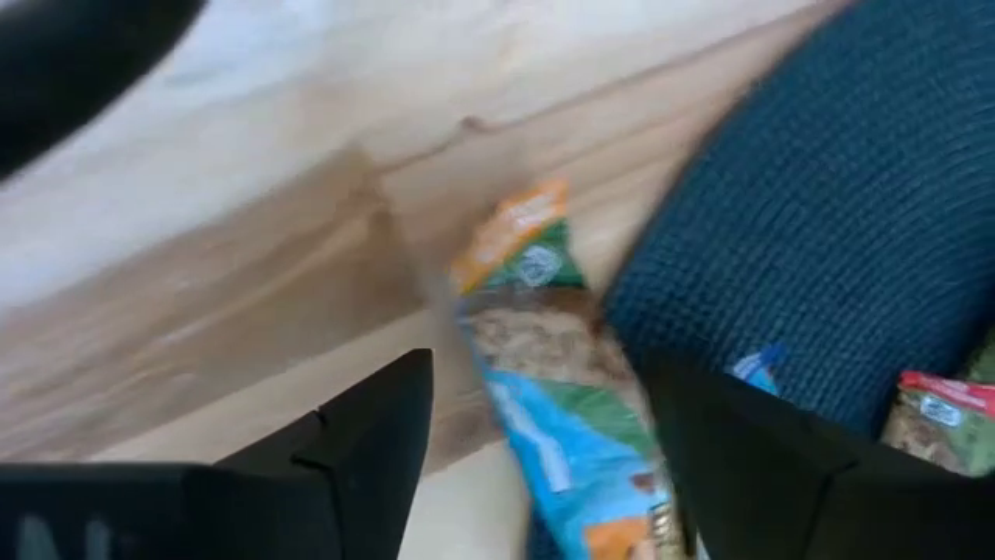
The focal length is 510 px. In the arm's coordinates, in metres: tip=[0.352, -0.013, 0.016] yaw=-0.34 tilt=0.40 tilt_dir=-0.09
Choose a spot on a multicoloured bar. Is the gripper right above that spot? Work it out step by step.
Multicoloured bar: at (548, 366)
Spot straight below the gripper: (543, 369)
Gap right in the image ≈ 0.001 m
Gap up in the image ≈ 0.000 m
Image right, in the arm's axes = (cos(yaw), sin(yaw)) = (cos(-0.34), sin(-0.34)) = (0.943, -0.333)
Image up, in the arm's axes = (-sin(yaw), cos(yaw)) = (0.333, 0.943)
Move = gap right × image right + gap up × image up = 0.001 × (0.943, -0.333) + 0.000 × (0.333, 0.943) = (0.001, 0.000) m
New position = tip + move = (0.352, -0.013) + (0.001, 0.000) = (0.353, -0.013) m
Distance to move = √(0.001² + 0.000²) = 0.001 m
Lined up (within 0.02 m)? 0.001 < 0.02, so yes
